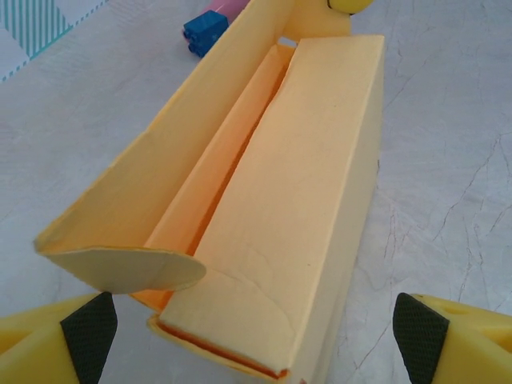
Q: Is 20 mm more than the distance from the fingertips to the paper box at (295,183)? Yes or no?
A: no
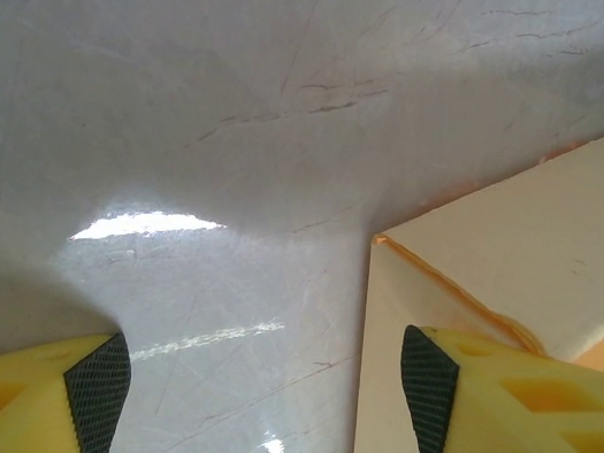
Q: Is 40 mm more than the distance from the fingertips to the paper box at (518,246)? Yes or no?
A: no
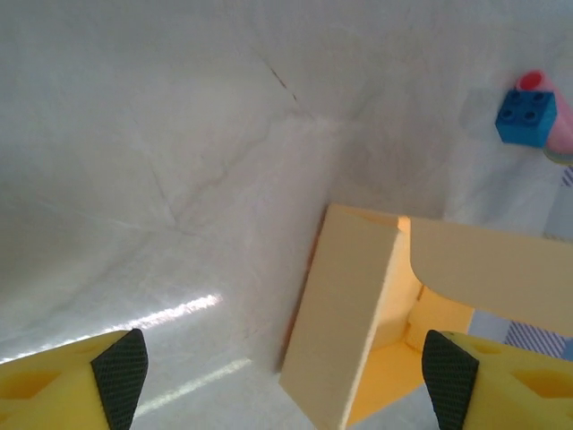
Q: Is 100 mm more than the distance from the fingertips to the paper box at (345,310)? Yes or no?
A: yes
